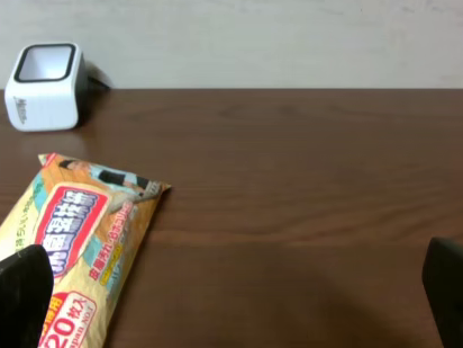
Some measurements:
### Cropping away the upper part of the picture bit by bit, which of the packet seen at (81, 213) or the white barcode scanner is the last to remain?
The packet.

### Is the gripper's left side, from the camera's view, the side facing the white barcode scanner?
Yes.

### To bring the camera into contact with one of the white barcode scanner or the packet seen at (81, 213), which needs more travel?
The white barcode scanner.

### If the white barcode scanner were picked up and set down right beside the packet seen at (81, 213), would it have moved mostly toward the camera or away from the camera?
Toward the camera.

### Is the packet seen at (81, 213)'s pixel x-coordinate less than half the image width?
Yes.

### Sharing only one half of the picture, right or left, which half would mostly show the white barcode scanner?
Left.

